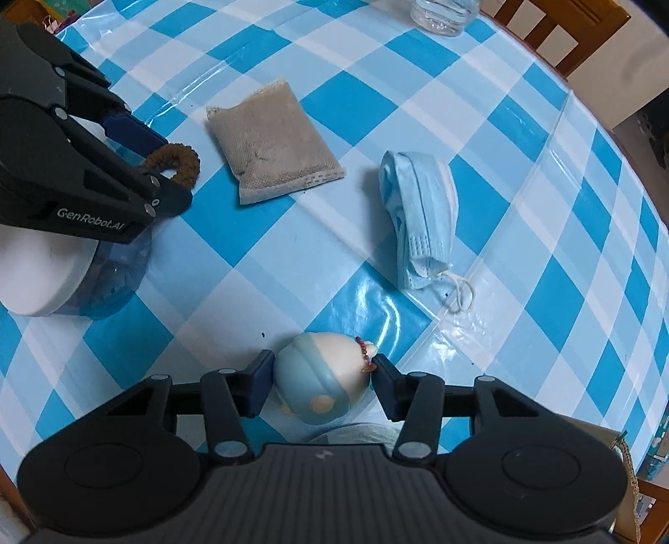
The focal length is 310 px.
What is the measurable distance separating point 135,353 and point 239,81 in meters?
0.21

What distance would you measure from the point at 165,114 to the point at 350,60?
151 mm

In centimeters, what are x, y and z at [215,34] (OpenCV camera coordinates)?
(-10.0, -22.9, 19.9)

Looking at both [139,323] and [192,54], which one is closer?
[139,323]

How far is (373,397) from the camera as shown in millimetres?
173

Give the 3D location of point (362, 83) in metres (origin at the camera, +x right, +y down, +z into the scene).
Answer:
(0.028, -0.155, 0.199)

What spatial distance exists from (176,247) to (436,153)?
0.607 feet

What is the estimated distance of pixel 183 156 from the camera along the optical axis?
16.7cm

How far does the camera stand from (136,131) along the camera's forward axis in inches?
5.50

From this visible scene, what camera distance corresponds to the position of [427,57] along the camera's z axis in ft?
0.69

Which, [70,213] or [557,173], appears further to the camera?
[557,173]

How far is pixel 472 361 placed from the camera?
180mm

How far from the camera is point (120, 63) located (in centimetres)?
19.1

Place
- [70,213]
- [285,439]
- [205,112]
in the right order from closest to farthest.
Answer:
[70,213] < [285,439] < [205,112]

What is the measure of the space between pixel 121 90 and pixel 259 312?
0.766 ft

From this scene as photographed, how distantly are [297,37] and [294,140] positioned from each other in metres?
0.13

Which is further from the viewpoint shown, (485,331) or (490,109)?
(490,109)

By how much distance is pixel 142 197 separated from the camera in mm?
119

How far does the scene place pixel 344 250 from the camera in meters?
0.18

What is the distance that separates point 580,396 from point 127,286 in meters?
0.35

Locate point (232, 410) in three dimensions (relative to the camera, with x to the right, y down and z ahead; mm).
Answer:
(-26, 35, 80)

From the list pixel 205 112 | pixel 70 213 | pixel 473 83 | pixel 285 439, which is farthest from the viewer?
pixel 473 83

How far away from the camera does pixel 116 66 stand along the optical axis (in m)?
0.19
